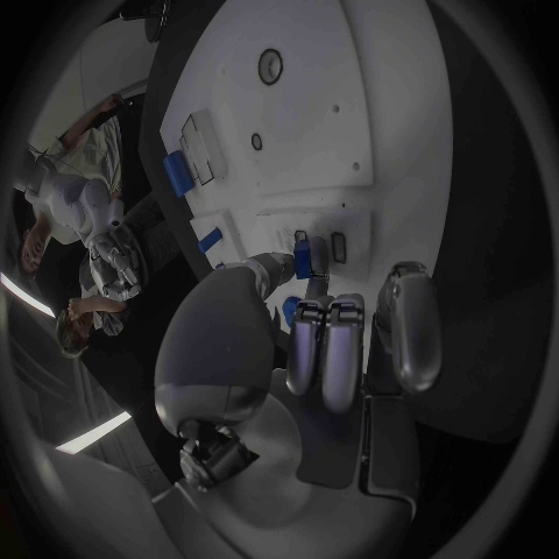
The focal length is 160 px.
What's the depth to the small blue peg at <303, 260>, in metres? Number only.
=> 0.127
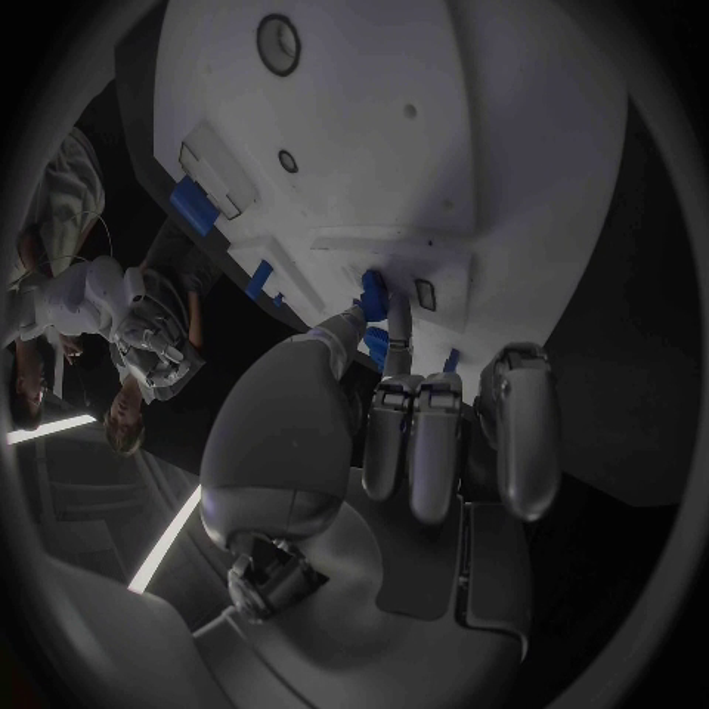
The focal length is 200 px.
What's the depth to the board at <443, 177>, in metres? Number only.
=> 0.056
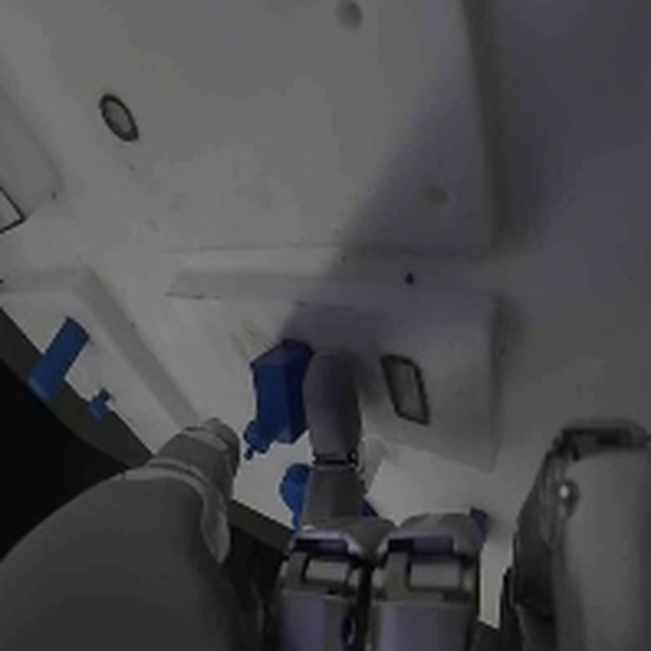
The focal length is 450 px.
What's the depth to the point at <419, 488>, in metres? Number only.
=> 0.181
